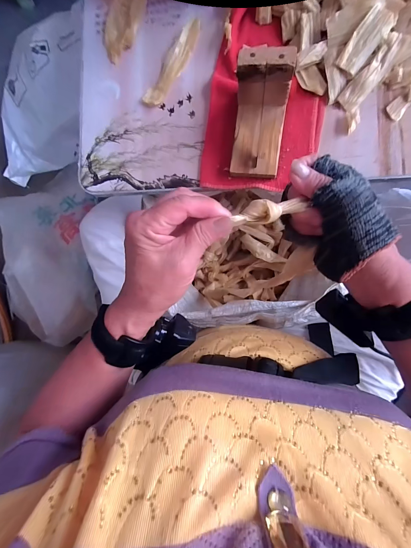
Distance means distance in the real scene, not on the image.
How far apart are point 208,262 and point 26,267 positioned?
1.730 feet

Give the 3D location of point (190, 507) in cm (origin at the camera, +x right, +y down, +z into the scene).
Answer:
(-0.8, 12.4, 13.2)

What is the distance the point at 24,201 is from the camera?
715mm

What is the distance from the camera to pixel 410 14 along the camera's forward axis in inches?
11.53

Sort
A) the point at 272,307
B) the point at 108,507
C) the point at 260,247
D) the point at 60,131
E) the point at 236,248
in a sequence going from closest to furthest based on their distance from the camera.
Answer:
the point at 108,507, the point at 272,307, the point at 260,247, the point at 236,248, the point at 60,131

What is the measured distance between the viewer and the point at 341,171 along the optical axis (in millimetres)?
224

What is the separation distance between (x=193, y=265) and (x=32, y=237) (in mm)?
705

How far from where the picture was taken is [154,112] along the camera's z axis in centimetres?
36.4

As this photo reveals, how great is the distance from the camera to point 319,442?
169 mm

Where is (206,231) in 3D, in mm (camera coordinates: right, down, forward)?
(1, -35, 201)

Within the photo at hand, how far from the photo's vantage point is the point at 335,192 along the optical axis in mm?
202

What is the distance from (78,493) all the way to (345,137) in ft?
1.42

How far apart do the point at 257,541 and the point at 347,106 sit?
421 mm

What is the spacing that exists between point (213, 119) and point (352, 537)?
41.3cm

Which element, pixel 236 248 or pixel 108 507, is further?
pixel 236 248

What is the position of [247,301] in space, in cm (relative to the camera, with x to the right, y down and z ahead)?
(6.4, 4.1, 37.6)

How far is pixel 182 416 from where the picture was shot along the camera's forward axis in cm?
17.6

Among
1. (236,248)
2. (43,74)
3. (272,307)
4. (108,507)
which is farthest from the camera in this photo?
(43,74)

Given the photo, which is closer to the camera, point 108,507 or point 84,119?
point 108,507

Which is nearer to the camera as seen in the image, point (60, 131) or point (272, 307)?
point (272, 307)

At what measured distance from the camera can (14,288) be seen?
2.270ft

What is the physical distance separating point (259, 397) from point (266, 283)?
0.18 m

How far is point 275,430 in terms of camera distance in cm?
17.4
